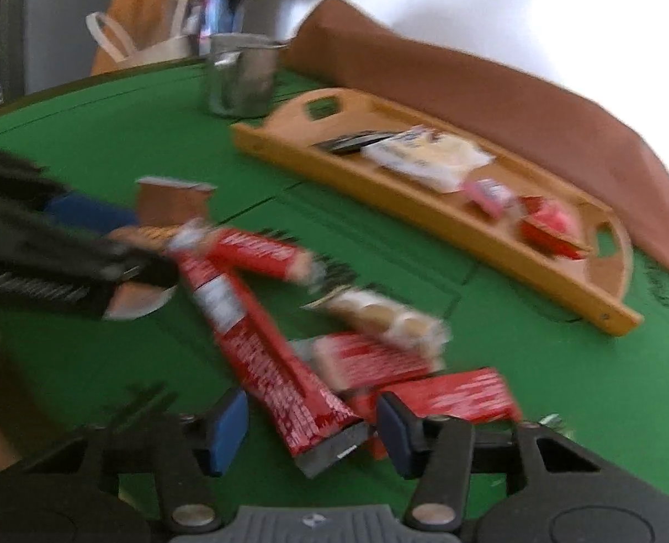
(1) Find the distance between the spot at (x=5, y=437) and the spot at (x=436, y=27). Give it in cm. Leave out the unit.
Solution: 115.6
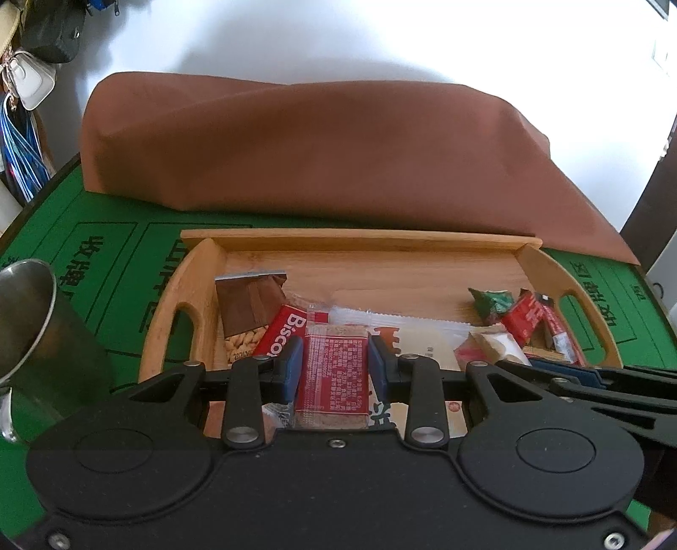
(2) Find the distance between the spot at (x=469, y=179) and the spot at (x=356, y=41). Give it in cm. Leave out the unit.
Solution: 50.1
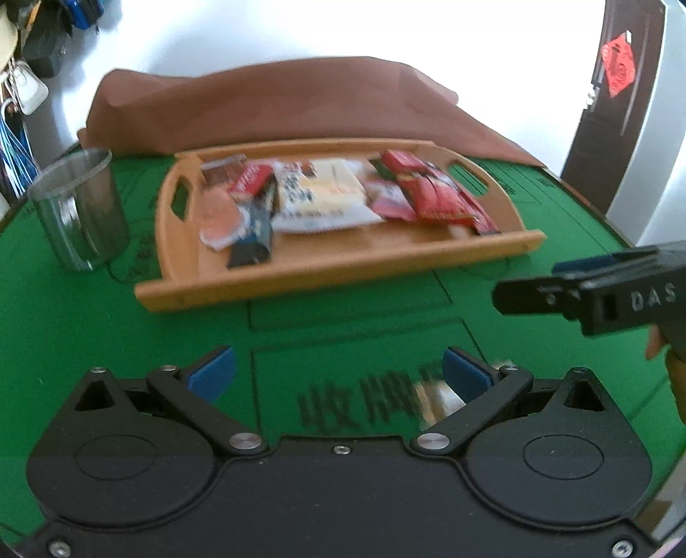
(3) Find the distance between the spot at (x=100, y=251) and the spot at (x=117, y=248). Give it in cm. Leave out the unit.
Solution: 2.2
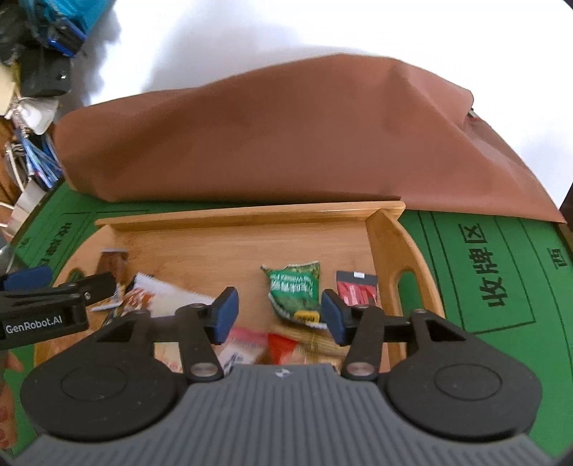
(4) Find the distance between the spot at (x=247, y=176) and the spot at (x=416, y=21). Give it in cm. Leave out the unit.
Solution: 64.1
